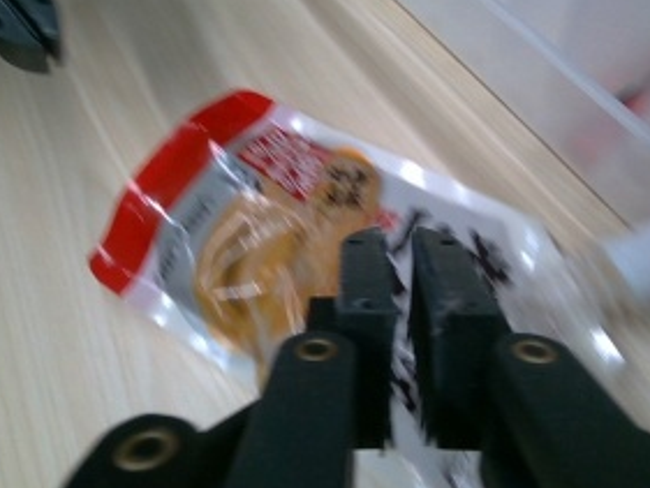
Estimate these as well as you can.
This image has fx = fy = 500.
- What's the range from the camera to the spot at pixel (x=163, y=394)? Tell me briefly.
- The depth of the spot at pixel (x=163, y=394) is 168mm.
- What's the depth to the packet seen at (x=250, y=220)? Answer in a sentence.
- The packet seen at (x=250, y=220) appears at a camera distance of 168mm.
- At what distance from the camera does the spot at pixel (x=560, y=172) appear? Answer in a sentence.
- In camera coordinates, the spot at pixel (x=560, y=172) has a depth of 165mm.
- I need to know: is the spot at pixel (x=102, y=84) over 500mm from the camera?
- no
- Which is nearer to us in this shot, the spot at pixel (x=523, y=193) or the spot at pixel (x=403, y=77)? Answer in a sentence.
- Comparing the spot at pixel (x=523, y=193) and the spot at pixel (x=403, y=77), the smaller distance from the camera belongs to the spot at pixel (x=523, y=193).
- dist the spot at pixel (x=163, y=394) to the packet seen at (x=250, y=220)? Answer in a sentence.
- The 3D distance between the spot at pixel (x=163, y=394) and the packet seen at (x=250, y=220) comes to 64mm.
